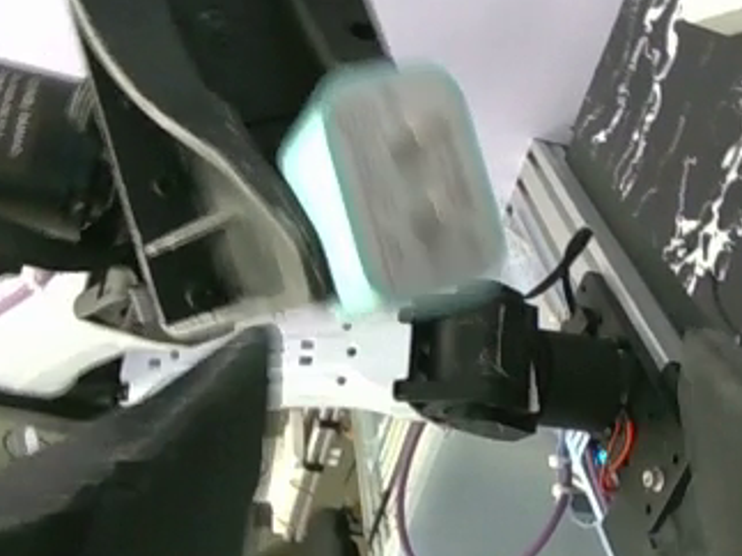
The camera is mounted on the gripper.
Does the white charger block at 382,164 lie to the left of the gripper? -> yes
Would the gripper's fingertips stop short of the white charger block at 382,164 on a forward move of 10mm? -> yes
